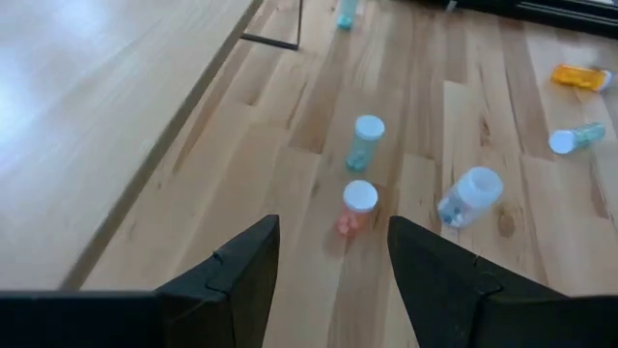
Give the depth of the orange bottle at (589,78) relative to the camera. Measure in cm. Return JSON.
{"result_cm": 42.9}
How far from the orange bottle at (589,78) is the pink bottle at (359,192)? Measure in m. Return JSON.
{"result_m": 0.418}
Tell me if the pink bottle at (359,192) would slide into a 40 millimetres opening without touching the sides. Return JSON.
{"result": true}
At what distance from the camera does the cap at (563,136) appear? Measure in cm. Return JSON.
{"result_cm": 35.8}
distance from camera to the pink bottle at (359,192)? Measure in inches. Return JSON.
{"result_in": 9.8}
